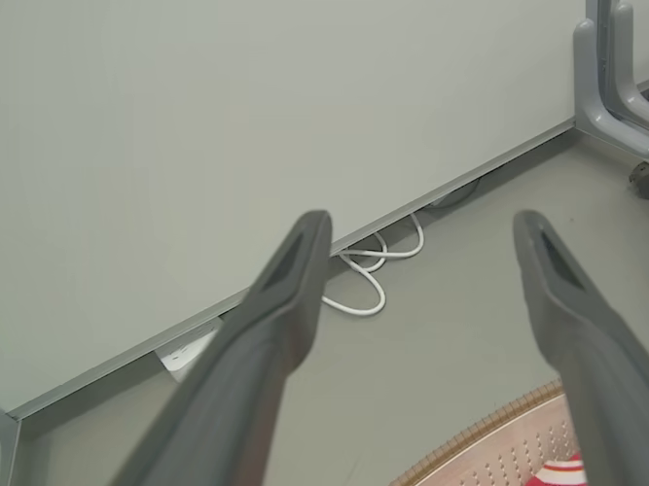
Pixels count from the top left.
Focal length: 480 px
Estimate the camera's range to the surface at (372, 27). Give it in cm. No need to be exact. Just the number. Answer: 54
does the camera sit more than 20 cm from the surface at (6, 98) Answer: yes
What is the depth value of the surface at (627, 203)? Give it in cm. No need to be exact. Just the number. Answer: 65
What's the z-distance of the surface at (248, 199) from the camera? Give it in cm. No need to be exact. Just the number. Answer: 63
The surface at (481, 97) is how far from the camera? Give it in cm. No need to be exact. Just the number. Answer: 64
